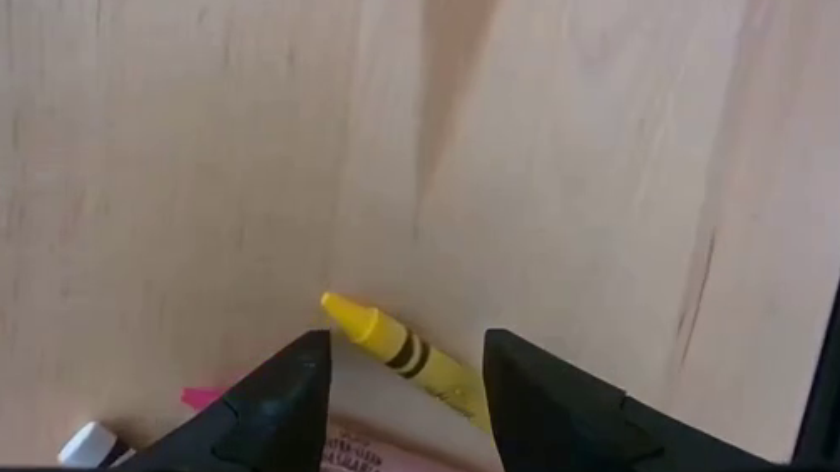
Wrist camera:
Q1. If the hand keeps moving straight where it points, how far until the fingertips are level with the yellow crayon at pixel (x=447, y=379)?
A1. roughly 0.7 cm

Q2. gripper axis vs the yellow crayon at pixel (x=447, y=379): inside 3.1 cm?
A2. yes

